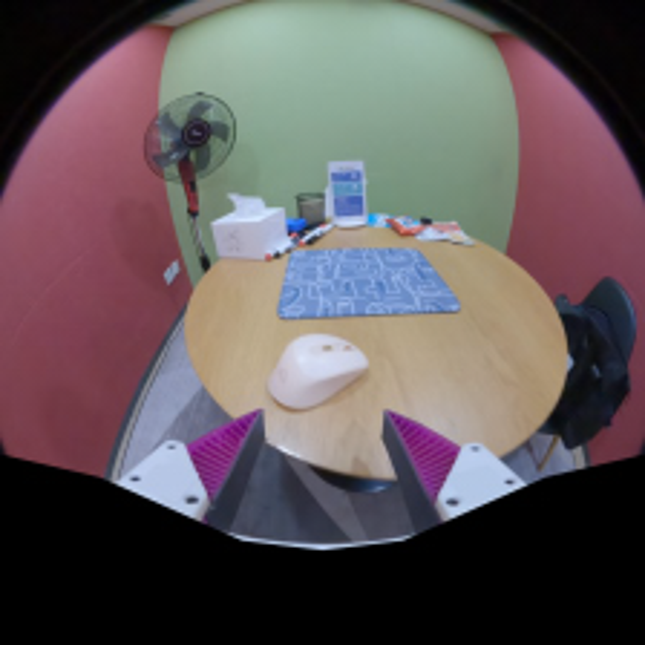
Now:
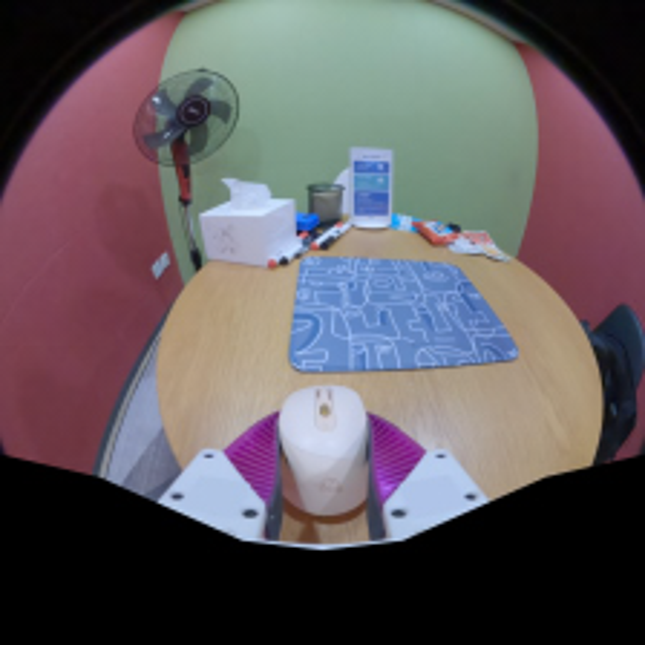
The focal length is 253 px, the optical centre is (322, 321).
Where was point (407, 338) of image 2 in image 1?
[362, 297]
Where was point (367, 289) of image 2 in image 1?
[337, 269]
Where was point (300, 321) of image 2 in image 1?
[287, 290]
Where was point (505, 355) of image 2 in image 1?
[446, 308]
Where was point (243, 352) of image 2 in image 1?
[246, 311]
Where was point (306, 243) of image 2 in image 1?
[295, 241]
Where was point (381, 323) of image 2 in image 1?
[345, 289]
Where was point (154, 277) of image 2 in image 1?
[166, 283]
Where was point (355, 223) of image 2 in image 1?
[337, 223]
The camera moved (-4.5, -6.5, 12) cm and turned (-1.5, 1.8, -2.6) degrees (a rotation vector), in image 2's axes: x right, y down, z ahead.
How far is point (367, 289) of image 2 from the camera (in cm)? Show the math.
Same point in image 1: (337, 269)
Lens distortion: small
Without the rotation = (337, 269) rotated by (1.5, -1.8, 2.6) degrees = (332, 263)
Parallax in x = 332 - 367 = -35 px
Pixels from centre = 332 - 322 = 10 px
Depth = (focal length * move right - pixels from centre * move ahead) / parallax = (253 * (-4.5) - 10 * 12) / (-35) = (-1138.5 - 120) / (-35) = -1258.5 / (-35) = 36.0 cm
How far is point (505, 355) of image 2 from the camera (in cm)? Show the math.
Same point in image 1: (446, 308)
Lens distortion: too large to triangulate
Depth by eye ≈ 25.7 cm
